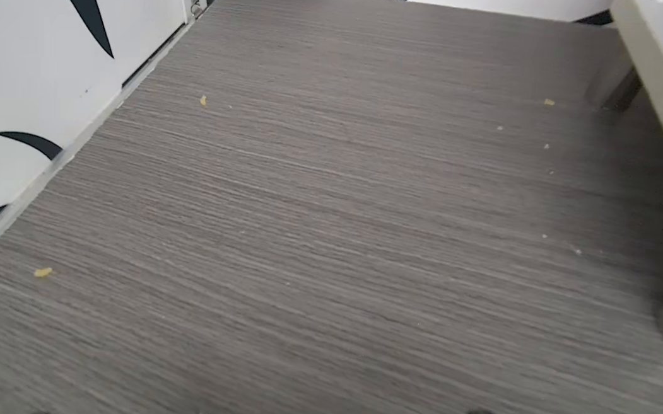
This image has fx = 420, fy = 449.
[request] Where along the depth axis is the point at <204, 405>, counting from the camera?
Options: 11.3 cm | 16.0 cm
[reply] 16.0 cm
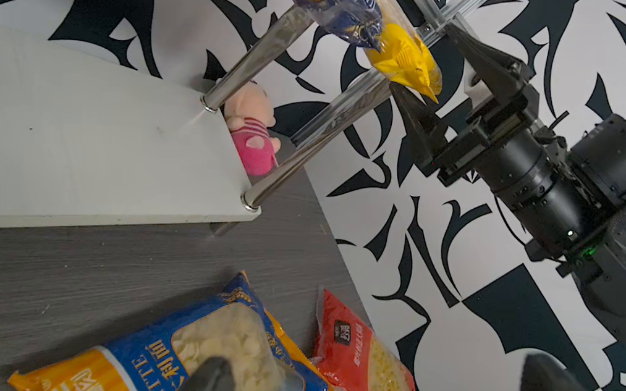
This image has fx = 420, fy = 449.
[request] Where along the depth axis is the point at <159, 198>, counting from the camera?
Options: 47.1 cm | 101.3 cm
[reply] 47.1 cm
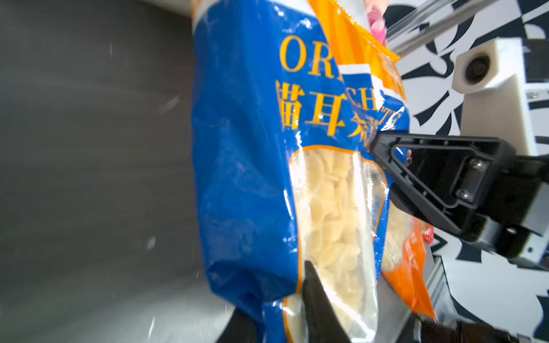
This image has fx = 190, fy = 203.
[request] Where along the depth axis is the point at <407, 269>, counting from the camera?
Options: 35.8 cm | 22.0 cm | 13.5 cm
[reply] 35.8 cm
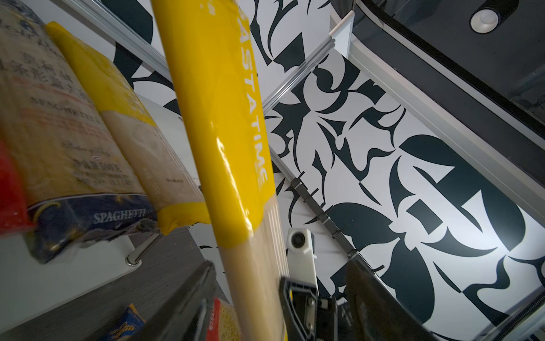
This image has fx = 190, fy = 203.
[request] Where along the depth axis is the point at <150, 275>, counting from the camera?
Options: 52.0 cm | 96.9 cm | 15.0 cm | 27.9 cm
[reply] 52.0 cm
